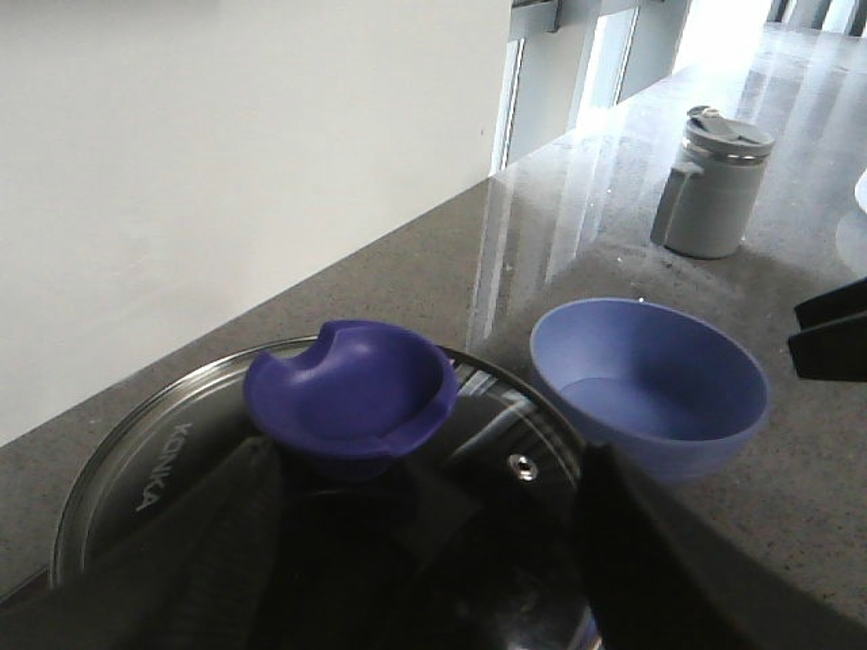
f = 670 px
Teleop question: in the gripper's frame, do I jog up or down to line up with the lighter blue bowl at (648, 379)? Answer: down
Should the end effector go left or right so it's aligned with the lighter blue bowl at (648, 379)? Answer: right
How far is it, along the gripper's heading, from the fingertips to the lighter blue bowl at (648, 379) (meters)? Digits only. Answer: 0.337
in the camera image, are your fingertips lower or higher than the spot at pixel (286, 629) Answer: higher
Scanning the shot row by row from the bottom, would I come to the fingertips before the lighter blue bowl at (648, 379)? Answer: yes
